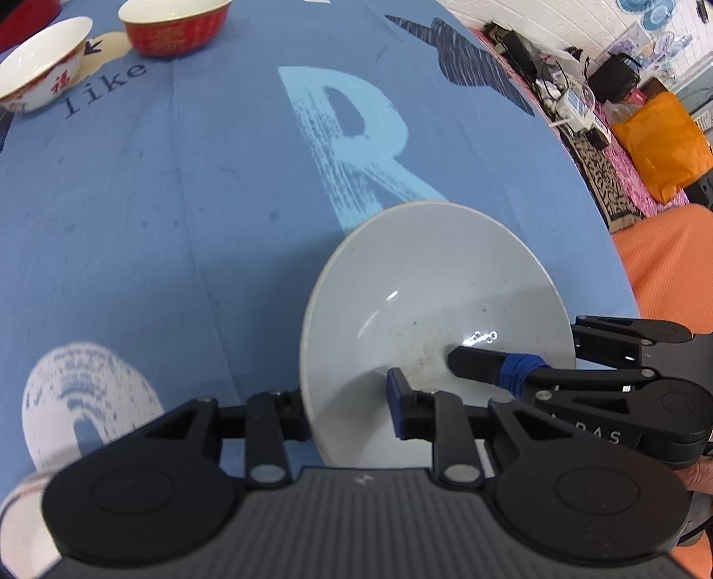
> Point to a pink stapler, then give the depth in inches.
I'd need a view that shows the pink stapler, and this one doesn't.
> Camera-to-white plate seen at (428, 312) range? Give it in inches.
6.6 inches.
